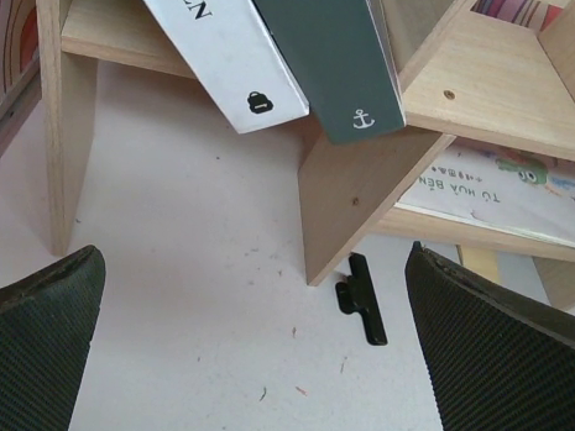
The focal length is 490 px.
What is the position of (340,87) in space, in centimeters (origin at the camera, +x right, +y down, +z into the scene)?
(2.5, -6.0, 22.6)

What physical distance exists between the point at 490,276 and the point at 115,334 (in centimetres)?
43.5

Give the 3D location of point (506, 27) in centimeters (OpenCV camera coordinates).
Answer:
(18.5, -16.0, 41.5)

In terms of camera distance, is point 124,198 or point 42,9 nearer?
point 42,9

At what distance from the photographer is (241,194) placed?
1.781 ft

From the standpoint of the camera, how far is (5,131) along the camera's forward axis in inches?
21.26

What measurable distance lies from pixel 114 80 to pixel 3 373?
1.765ft

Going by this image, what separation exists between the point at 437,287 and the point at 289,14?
0.123 meters

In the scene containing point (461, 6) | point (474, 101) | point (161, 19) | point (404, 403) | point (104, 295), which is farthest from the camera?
point (404, 403)

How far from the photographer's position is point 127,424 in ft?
1.249

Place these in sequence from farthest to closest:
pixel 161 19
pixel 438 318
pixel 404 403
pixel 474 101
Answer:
pixel 404 403
pixel 474 101
pixel 161 19
pixel 438 318

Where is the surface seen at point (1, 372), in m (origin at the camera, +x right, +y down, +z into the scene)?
(-0.054, 0.030, 0.089)

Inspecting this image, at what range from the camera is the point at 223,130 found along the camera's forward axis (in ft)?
1.921

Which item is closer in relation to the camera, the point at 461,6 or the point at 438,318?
the point at 438,318

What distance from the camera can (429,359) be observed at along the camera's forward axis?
0.132 meters

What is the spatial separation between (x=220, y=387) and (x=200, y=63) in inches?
11.99

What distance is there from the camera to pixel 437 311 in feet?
0.414

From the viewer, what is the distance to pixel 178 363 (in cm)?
41.9

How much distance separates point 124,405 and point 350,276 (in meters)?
0.259

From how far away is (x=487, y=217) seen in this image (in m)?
0.446

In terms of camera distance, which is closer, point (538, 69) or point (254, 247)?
point (538, 69)

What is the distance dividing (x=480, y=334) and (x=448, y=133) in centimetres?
24.2

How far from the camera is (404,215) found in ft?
1.398
